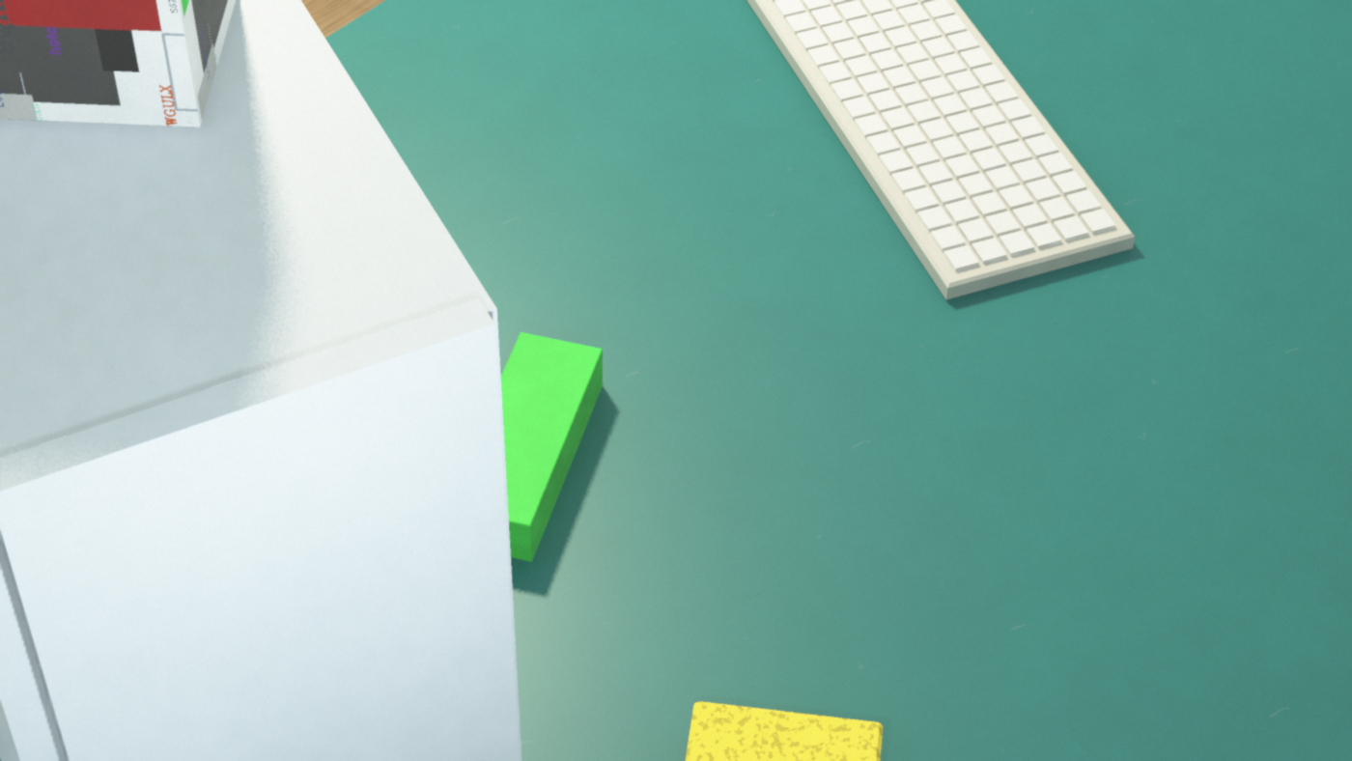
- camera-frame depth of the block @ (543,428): 4.4 feet
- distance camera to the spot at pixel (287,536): 2.5 feet
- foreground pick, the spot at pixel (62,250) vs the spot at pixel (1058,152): The spot at pixel (62,250)
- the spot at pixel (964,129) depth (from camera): 5.1 feet
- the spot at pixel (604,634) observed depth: 4.2 feet
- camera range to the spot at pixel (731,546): 4.4 feet
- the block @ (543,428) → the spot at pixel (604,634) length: 0.4 feet
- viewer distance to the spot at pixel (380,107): 5.2 feet
